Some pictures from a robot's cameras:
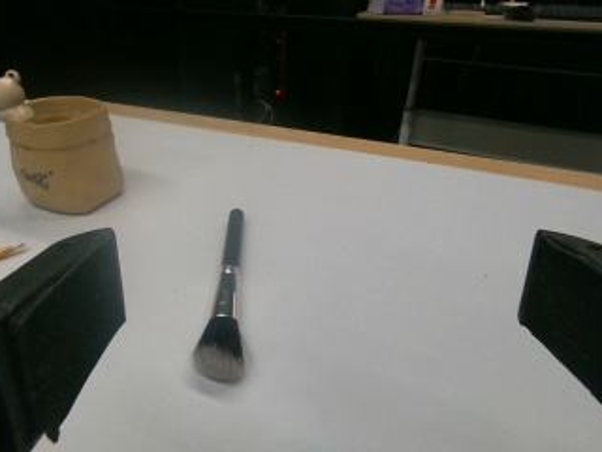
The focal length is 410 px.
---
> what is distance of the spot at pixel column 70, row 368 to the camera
6.6 cm
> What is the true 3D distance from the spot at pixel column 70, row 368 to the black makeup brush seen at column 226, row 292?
16.7 cm
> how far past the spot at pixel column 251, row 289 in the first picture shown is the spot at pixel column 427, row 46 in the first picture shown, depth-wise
127.4 cm
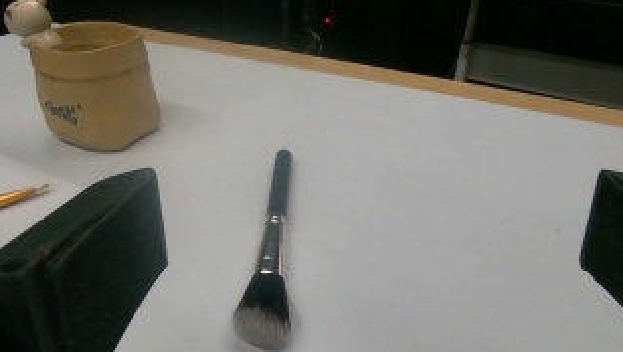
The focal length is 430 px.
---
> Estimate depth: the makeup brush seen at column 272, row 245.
22.3 cm
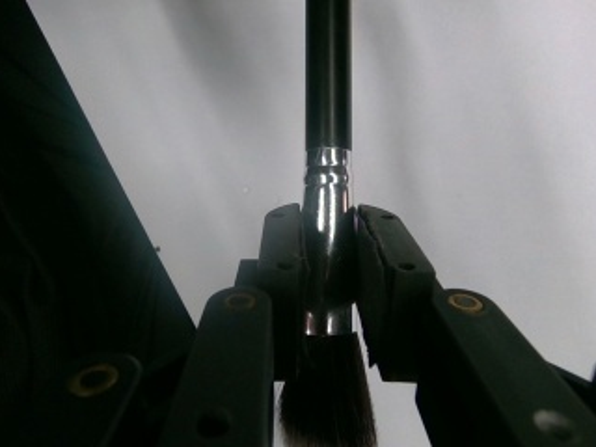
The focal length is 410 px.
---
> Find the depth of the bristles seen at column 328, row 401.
8.0 cm
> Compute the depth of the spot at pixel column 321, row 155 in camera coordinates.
8.5 cm
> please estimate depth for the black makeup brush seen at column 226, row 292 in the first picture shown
23.3 cm
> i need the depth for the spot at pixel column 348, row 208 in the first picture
33.9 cm
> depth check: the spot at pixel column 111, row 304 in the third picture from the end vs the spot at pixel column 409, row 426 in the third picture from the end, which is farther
the spot at pixel column 409, row 426 in the third picture from the end
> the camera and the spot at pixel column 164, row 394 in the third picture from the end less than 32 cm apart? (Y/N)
Y
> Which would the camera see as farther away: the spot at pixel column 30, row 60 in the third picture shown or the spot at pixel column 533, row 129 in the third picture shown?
the spot at pixel column 30, row 60 in the third picture shown
